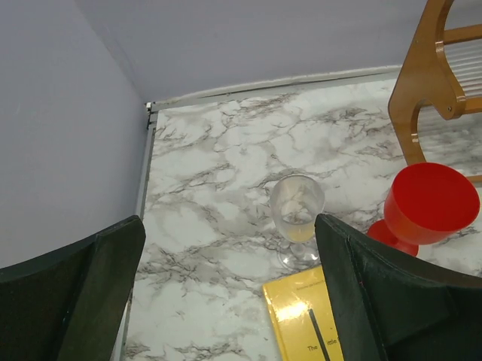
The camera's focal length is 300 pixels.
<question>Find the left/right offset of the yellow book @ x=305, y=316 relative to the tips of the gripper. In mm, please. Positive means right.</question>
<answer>+95</answer>
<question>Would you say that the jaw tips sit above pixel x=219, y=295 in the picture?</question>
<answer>yes</answer>
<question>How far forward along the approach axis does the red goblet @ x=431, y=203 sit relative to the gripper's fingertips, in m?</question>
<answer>0.101</answer>
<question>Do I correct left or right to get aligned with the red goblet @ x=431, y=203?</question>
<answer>right</answer>
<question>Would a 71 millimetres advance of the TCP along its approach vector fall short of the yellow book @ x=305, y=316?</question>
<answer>no</answer>
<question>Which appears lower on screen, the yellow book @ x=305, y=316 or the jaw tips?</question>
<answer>the yellow book @ x=305, y=316</answer>
